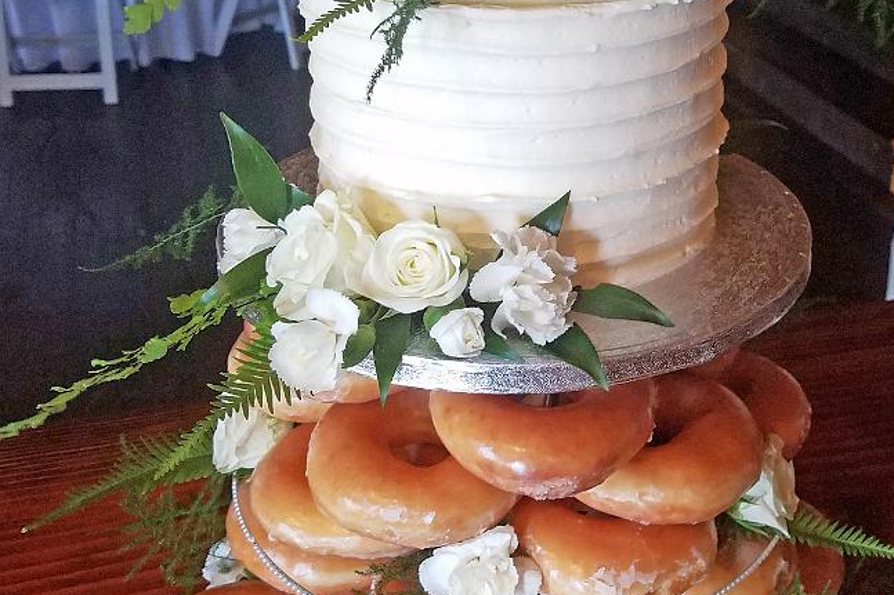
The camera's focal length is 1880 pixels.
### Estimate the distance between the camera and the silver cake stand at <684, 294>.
Its depth is about 85.1 cm.

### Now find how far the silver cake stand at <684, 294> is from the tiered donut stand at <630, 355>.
The distance is about 6.1 cm.

